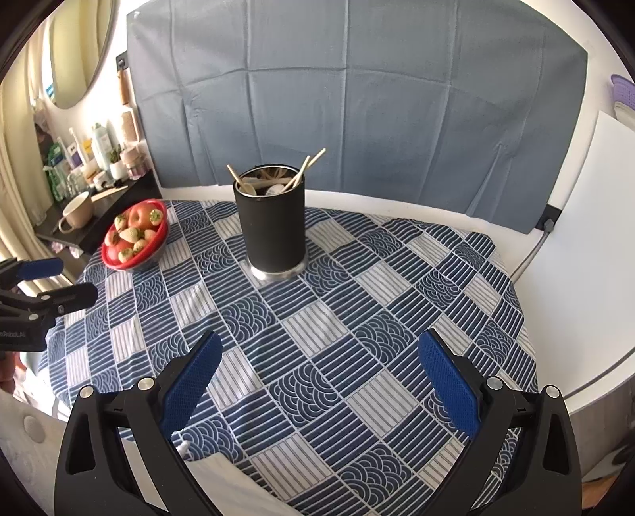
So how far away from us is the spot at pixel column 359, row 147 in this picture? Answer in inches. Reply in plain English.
From where the picture was taken, the spot at pixel column 359, row 147 is about 19.0 in away.
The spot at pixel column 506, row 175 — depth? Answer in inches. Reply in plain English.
The distance from the camera to the spot at pixel column 506, row 175 is 16.9 in.
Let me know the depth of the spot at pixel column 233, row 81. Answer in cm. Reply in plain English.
The camera sees the spot at pixel column 233, row 81 at a depth of 40.0 cm.
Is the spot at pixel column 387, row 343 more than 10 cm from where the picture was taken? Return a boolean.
true
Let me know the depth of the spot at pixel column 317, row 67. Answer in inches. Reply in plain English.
The camera is separated from the spot at pixel column 317, row 67 by 14.4 in.
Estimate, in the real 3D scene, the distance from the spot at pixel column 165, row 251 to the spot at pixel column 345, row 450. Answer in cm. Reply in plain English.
From the spot at pixel column 165, row 251 to the spot at pixel column 345, row 450 it is 49.8 cm.
